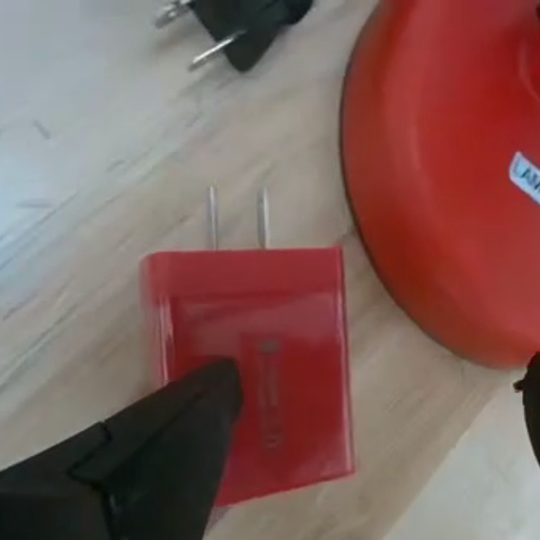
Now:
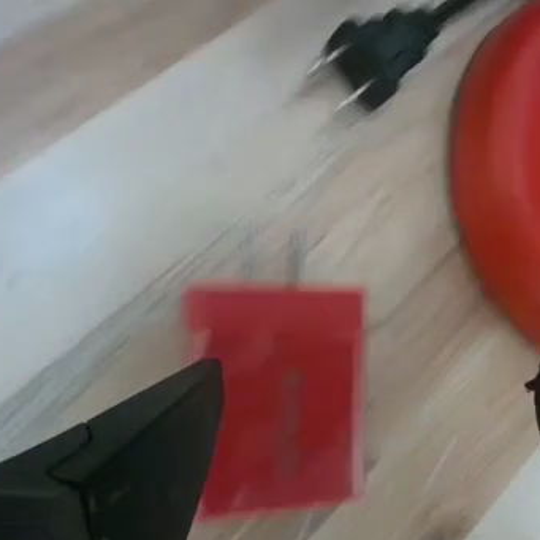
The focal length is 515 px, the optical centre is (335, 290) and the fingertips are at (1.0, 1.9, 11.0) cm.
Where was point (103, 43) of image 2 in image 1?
out of view
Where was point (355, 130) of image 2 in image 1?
[227, 91]
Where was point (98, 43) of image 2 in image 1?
out of view
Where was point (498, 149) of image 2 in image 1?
[390, 117]
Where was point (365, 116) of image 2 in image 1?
[238, 75]
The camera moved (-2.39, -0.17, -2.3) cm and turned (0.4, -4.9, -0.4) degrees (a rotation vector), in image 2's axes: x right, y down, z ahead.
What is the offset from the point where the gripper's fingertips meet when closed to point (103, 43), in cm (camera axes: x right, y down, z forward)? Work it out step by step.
In image 1: out of view, so can't triangulate
Depth by eye ≈ 14.1 cm
Right of the camera = (x − centre x) × depth ÷ focal length = (103 − 335) × 14.1 ÷ 515 = -6.4 cm
Down from the camera = (y − centre y) × depth ÷ focal length = (43 − 290) × 14.1 ÷ 515 = -6.8 cm
From the fingertips = (right, down, depth) − fingertips = (-6.4, -6.8, 14.1) − (1.0, 1.9, 11.0) = (-7.4, -8.7, 3.1) cm
Is that point where the fingertips would close? no
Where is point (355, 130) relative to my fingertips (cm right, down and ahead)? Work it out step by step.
In image 1: (227, 91)
Lens distortion: small
Without the rotation = (227, 91) rotated by (-0.4, 4.9, 0.4) degrees = (274, 97)
Parallax in x = 274 − 355 = -81 px
Pixels from centre = 274 − 335 = -61 px
Depth = (focal length × move right − pixels from centre × move ahead) ÷ parallax = (515 × (-2.39) − (-61) × (-2.3)) ÷ (-81) = (-1230.85 − 140.3) ÷ (-81) = -1371.15 ÷ (-81) = 16.9 cm
Right of the camera = (x − centre x) × depth ÷ focal length = (355 − 335) × 16.9 ÷ 515 = 0.7 cm
Down from the camera = (y − centre y) × depth ÷ focal length = (130 − 290) × 16.9 ÷ 515 = -5.3 cm
From the fingertips = (right, down, depth) − fingertips = (0.7, -5.3, 16.9) − (1.0, 1.9, 11.0) = (-0.3, -7.2, 5.9) cm
Is that point where the fingertips would close? no
